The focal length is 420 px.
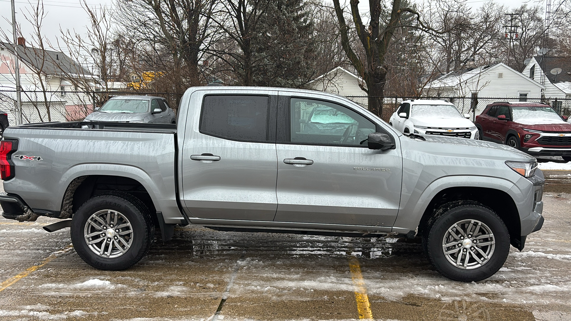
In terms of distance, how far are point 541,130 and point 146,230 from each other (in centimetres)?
1143

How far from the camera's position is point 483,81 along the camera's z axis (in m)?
40.1

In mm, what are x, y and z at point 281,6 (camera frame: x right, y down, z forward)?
(-247, -8563, 23172)

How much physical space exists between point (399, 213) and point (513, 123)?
1051cm

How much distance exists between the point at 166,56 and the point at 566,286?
17.8 meters

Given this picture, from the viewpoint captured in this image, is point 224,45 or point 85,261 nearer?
point 85,261

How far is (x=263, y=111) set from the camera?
14.1 ft

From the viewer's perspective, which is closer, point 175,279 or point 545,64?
point 175,279

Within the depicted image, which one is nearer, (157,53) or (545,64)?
(157,53)

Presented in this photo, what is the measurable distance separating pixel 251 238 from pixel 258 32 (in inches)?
645

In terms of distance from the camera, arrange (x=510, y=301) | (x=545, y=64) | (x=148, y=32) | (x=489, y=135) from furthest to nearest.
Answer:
(x=545, y=64)
(x=148, y=32)
(x=489, y=135)
(x=510, y=301)

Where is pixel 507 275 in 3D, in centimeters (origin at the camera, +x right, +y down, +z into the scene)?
(234, 122, 440)

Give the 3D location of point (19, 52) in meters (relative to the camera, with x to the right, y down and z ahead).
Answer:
(-13.04, -5.30, 20.44)

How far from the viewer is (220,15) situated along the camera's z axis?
745 inches

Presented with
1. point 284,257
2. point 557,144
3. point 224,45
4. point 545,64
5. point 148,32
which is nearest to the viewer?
point 284,257

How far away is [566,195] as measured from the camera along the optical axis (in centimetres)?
827

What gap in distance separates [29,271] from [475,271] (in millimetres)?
4572

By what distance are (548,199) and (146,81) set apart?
17.0 meters

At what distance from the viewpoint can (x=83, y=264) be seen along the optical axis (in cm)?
462

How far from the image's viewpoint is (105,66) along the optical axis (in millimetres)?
18188

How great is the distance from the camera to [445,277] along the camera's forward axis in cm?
433

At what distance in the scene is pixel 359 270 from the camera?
14.8ft

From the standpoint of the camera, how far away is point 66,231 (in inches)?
231
